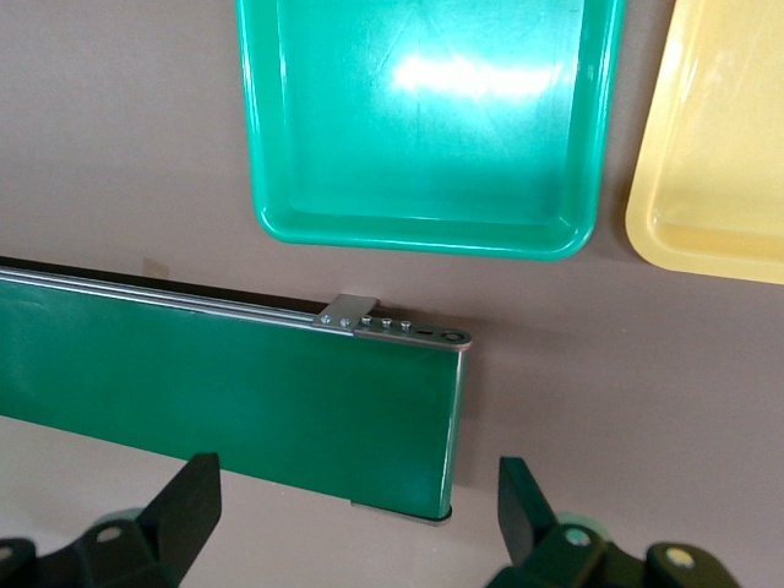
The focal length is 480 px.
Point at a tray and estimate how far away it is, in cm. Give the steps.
Position in the image: (436, 125)
Opposite edges: (249, 129), (605, 129)
Size in pixels = 605 - 249 = 356 px
Physical size ≈ 24.7 cm
Depth = focal length * physical size / size in pixels = 480 * 24.7 / 356 = 33.3 cm
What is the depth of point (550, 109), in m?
0.317
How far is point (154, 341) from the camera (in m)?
0.383
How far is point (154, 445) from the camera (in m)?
0.426
